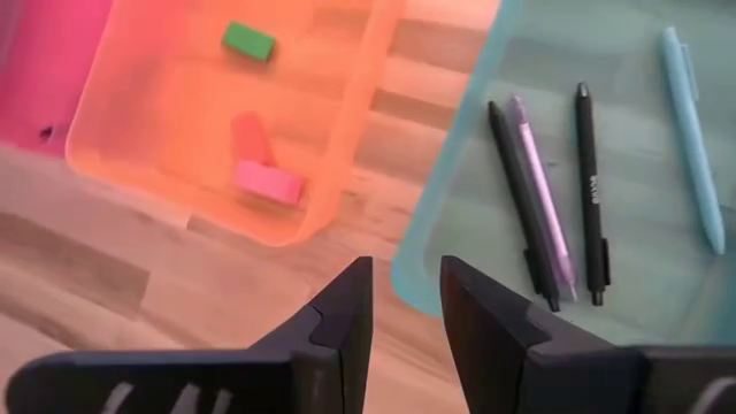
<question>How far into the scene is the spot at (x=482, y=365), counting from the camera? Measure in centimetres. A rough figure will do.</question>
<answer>8 cm</answer>
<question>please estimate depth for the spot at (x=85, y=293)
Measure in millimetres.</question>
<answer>321 mm</answer>
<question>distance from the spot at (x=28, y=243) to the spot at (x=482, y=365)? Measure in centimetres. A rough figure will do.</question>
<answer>43 cm</answer>
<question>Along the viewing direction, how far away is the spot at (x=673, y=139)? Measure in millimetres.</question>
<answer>241 mm</answer>
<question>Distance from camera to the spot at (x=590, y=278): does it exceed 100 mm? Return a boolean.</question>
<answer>True</answer>
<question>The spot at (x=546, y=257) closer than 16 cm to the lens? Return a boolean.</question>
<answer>False</answer>
